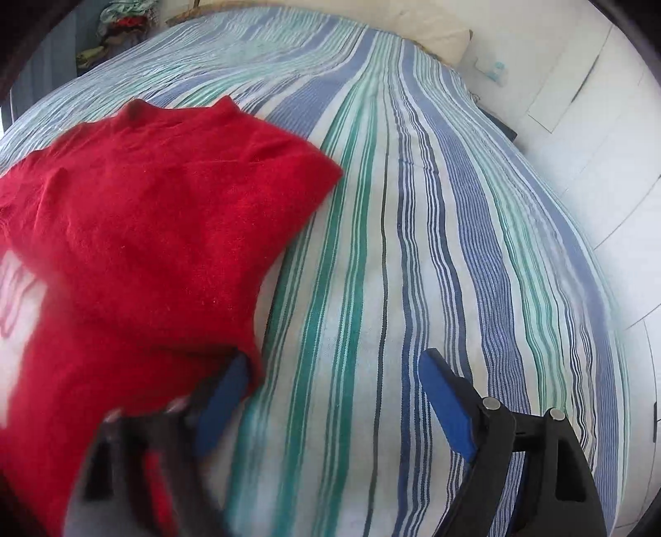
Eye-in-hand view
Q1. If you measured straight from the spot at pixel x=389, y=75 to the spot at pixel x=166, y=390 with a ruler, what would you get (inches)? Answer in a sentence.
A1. The real-world distance between the spot at pixel x=389, y=75 and the spot at pixel x=166, y=390 is approximately 35.4 inches.

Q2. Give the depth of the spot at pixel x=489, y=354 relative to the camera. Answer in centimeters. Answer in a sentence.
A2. The spot at pixel x=489, y=354 appears at a camera distance of 14.1 centimeters.

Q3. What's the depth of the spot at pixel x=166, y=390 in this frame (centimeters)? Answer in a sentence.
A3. Relative to the camera, the spot at pixel x=166, y=390 sits at a depth of 8.2 centimeters.

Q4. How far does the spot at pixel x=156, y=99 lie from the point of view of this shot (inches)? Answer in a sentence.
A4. The distance between the lens and the spot at pixel x=156, y=99 is 8.3 inches.

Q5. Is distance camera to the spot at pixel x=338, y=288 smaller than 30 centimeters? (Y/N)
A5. Y

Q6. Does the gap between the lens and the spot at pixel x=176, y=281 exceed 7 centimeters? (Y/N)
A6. Y

